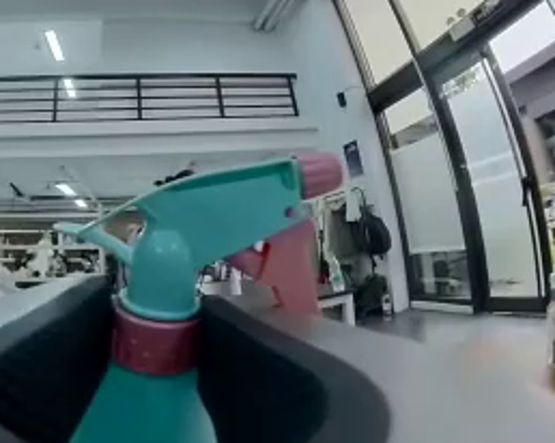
[request] If you measured straight from the spot at (13, 20) to the spot at (246, 93) with a ruler, what would you get (meters)? Return JSON.
[reply] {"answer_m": 3.43}
[request] Less than 1.9 metres from the camera: is that where the spot at (67, 132) is? Return JSON.
[reply] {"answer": false}
[request] Tell me the distance between the camera and the spot at (246, 93). Answer in meters. Return JSON.
[reply] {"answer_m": 4.30}
